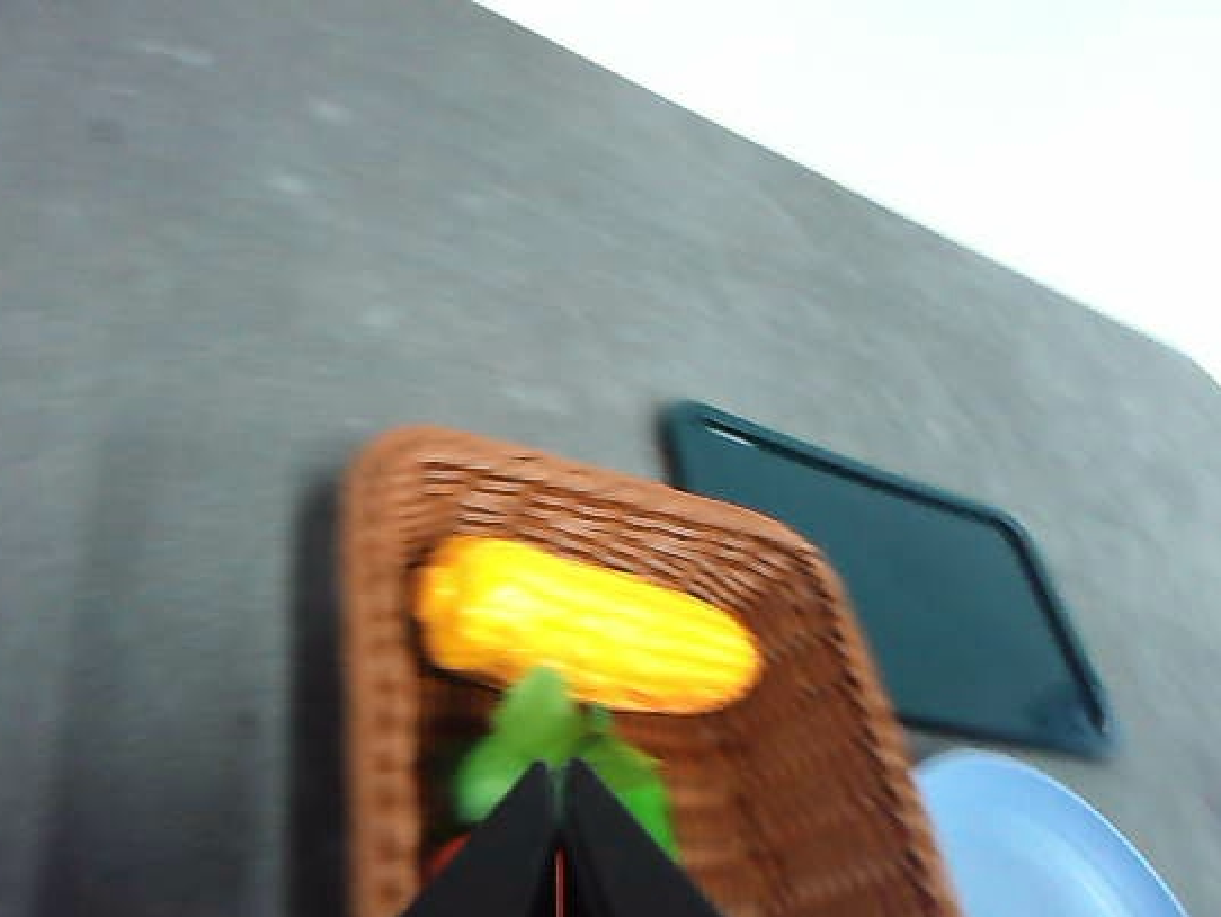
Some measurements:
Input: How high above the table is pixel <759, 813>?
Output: 1.9 cm
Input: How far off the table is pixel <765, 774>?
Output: 2.4 cm
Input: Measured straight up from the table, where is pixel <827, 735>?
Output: 4.7 cm
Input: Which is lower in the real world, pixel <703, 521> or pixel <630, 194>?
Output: pixel <630, 194>
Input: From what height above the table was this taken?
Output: 27.8 cm
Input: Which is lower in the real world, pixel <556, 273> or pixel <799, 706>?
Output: pixel <556, 273>
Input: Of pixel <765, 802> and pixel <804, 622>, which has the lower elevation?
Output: pixel <765, 802>
